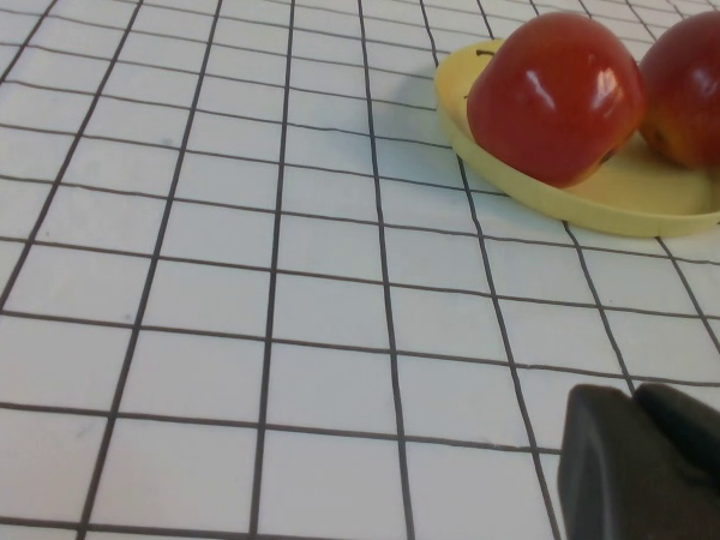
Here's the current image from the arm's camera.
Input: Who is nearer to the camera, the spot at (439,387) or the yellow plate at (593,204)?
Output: spot at (439,387)
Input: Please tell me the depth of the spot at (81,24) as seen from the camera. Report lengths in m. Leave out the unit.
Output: 0.433
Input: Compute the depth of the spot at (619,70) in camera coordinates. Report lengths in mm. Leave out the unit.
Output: 335
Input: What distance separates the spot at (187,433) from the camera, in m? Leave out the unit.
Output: 0.233
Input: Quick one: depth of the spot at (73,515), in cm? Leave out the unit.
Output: 20.6
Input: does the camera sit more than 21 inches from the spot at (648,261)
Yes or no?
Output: no
